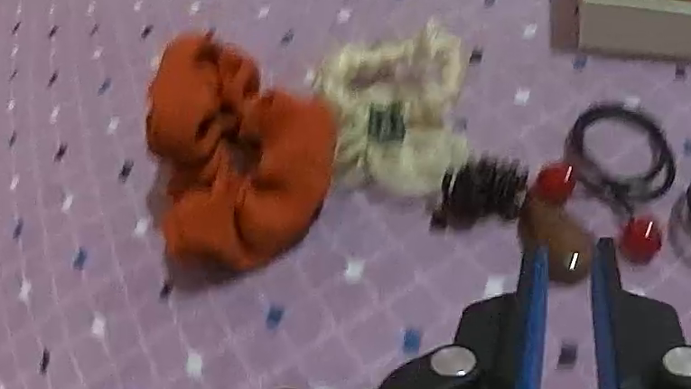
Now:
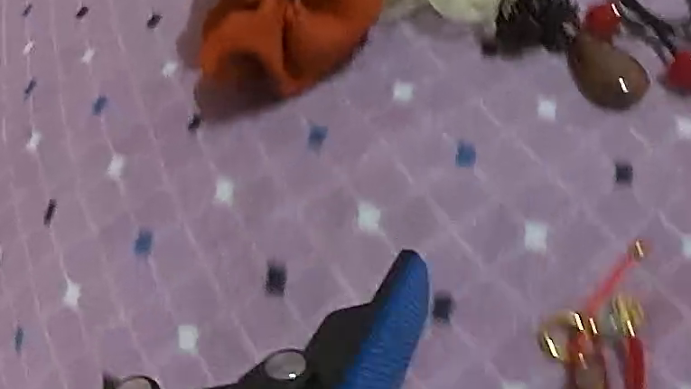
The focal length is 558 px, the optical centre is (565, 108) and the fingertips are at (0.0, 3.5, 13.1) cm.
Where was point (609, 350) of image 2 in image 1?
out of view
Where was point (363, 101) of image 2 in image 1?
[317, 279]
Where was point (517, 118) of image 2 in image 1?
[464, 300]
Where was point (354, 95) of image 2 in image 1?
[309, 271]
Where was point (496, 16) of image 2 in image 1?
[442, 190]
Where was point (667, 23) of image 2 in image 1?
[623, 183]
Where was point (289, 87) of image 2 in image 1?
[247, 264]
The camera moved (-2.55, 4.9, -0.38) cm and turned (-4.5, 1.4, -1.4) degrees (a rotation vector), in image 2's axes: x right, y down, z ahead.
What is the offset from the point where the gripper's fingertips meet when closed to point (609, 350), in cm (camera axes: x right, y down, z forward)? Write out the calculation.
Match in image 1: out of view, so can't triangulate
Estimated depth ~ 15.4 cm
Right of the camera ~ 1.3 cm
Down from the camera ~ 7.2 cm
From the fingertips = (right, down, depth) - fingertips = (1.3, 7.2, 15.4) - (0.0, 3.5, 13.1) = (1.3, 3.7, 2.3) cm
Would the fingertips close on that exact spot? no
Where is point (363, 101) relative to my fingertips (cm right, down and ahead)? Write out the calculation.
Match in image 1: (317, 279)
Lens distortion: too large to triangulate
Estimated depth ~ 19.2 cm
Right of the camera ~ -7.3 cm
Down from the camera ~ -0.2 cm
From the fingertips = (right, down, depth) - fingertips = (-7.3, -0.2, 19.2) - (0.0, 3.5, 13.1) = (-7.3, -3.7, 6.1) cm
Would the fingertips close on that exact spot? no
